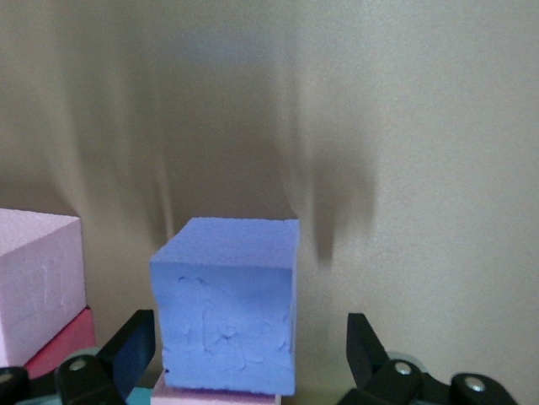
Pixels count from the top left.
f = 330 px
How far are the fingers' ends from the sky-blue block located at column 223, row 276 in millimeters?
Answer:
about 52 mm
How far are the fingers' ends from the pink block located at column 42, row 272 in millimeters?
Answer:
about 111 mm
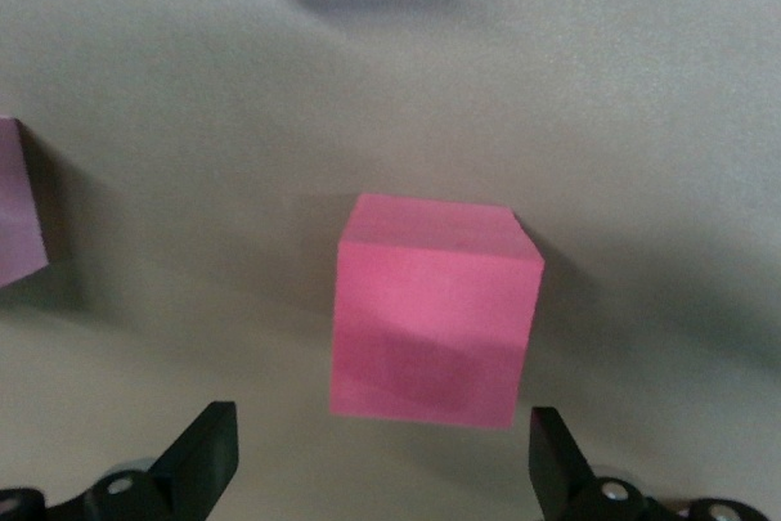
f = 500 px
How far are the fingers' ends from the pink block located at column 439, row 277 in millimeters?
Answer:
about 60 mm
